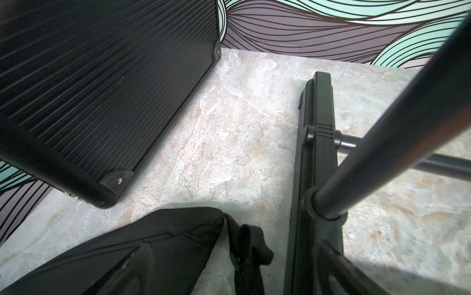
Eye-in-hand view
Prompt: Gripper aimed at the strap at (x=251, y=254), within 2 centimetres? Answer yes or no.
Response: No.

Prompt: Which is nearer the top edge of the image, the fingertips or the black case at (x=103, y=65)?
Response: The black case at (x=103, y=65).

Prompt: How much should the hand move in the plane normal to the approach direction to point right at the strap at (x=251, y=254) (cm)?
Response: Right: 1.5 centimetres; down: 4.0 centimetres.

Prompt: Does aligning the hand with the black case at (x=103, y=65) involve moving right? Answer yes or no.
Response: No.

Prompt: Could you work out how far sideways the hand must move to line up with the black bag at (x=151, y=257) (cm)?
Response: Left: 4.5 centimetres.

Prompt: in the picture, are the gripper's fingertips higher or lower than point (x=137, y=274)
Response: Higher.

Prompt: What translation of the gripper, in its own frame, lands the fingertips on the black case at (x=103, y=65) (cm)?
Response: Left: 9.6 centimetres; up: 8.6 centimetres; forward: 7.5 centimetres.

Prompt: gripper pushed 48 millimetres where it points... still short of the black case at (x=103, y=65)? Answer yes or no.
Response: Yes.

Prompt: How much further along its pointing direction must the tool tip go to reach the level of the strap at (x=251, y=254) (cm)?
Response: 2.0 centimetres.

